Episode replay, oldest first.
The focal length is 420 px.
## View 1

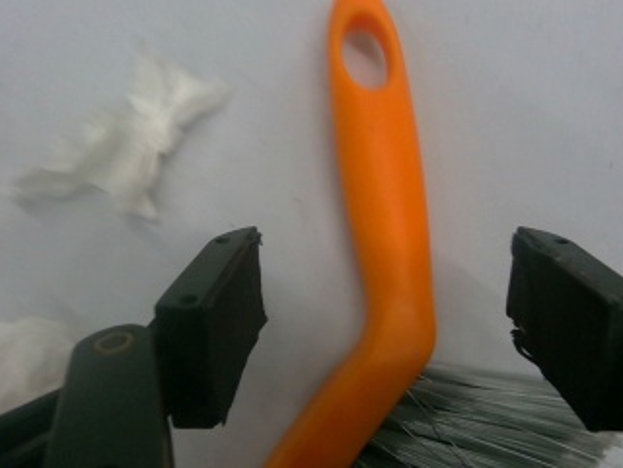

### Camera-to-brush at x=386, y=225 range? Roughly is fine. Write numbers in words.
eleven centimetres

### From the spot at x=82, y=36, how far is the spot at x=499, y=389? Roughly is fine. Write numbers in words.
seventeen centimetres

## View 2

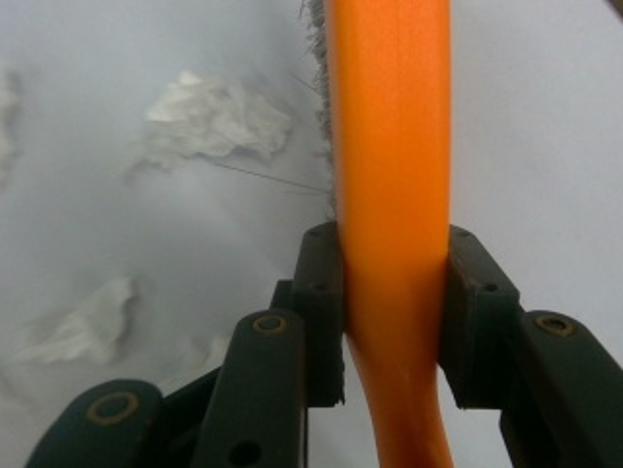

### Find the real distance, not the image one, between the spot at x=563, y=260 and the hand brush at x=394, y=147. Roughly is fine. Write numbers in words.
thirteen centimetres

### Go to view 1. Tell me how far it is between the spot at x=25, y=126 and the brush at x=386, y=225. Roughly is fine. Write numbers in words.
eleven centimetres

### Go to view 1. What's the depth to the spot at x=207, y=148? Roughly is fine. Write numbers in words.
thirteen centimetres

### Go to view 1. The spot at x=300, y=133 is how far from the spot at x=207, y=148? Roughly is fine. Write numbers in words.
three centimetres

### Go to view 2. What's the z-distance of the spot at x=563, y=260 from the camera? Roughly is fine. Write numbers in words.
seventeen centimetres

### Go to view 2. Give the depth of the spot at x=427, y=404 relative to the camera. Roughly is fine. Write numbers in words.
nine centimetres

